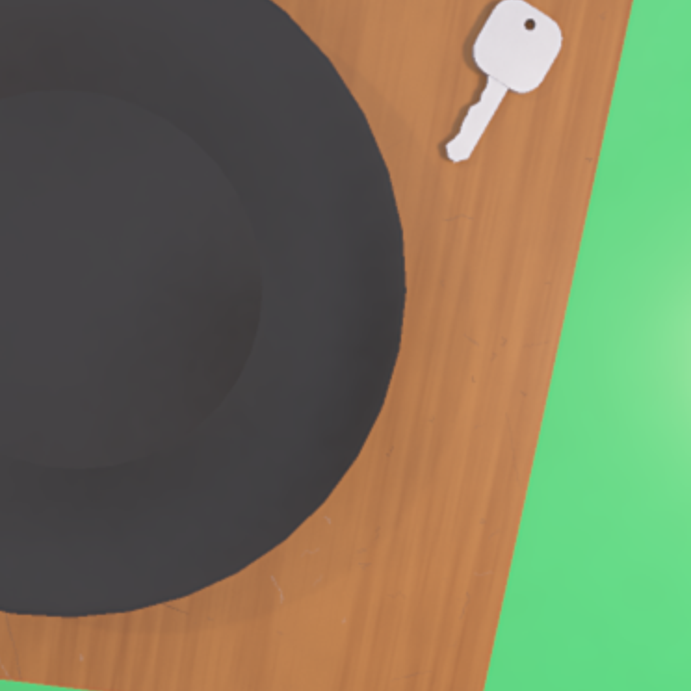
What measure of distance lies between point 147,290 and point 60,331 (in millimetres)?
32

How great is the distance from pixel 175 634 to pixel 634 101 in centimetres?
24.8

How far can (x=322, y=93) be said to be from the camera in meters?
0.219

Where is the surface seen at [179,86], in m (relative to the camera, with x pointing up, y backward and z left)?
(0.082, -0.224, 0.053)

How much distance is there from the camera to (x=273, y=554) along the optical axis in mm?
250

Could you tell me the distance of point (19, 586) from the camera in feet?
0.747

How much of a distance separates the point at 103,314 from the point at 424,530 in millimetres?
136

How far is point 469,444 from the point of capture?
0.826 ft

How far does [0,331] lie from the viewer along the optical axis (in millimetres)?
231

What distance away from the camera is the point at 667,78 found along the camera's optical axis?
0.245 metres

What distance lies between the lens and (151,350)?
0.235 meters

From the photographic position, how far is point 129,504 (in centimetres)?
23.5

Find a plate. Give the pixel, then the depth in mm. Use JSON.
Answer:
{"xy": [86, 266], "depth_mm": 231}

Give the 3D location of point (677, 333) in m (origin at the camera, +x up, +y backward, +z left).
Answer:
(0.004, -0.254, -0.120)

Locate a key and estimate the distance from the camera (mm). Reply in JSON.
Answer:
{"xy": [506, 64], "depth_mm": 236}
